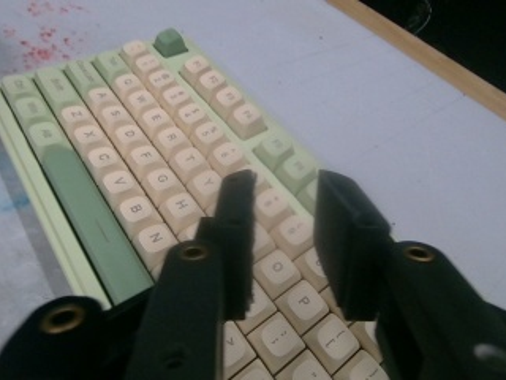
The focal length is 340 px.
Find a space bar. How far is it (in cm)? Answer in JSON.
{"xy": [120, 273], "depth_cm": 14.4}
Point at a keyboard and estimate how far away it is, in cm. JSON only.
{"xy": [128, 124], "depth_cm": 19.8}
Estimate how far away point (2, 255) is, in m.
0.168
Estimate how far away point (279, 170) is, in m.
0.189
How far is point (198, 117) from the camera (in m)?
0.202
